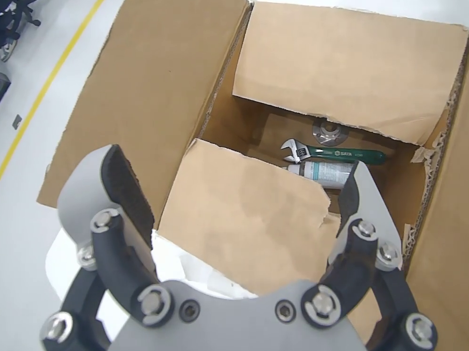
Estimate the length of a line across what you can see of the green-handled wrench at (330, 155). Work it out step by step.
True size: about 13.3 cm
Edge pixels: (291, 150), (382, 163)
Size in pixels = sqrt((382 - 291)^2 + (163 - 150)^2) = 92 px
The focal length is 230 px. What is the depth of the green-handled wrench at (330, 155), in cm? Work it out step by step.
Depth = focal length * true size / size in pixels = 230 * 13.3 / 92 = 33.2 cm
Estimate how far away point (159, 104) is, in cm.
25.0
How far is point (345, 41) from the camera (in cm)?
23.8
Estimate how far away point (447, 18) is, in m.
0.34
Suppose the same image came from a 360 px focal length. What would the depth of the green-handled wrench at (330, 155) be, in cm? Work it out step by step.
Depth = focal length * true size / size in pixels = 360 * 13.3 / 92 = 52.0 cm
